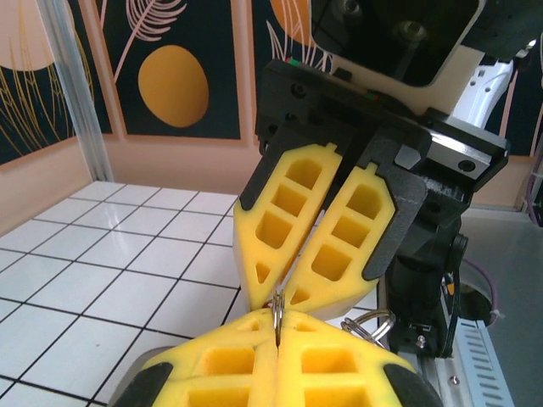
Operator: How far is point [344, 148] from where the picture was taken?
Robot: 12.2 cm
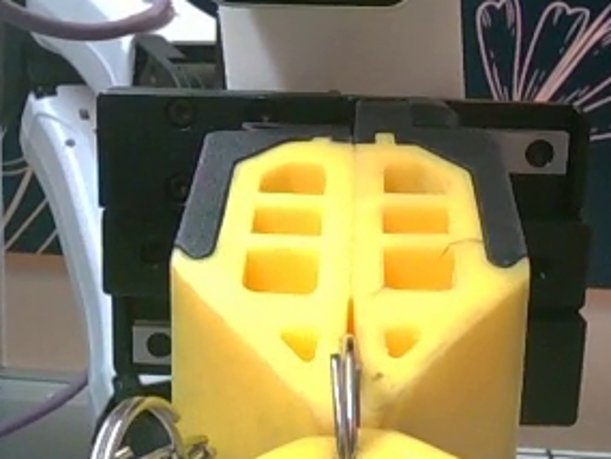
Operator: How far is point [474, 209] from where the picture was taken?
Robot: 13.1 cm
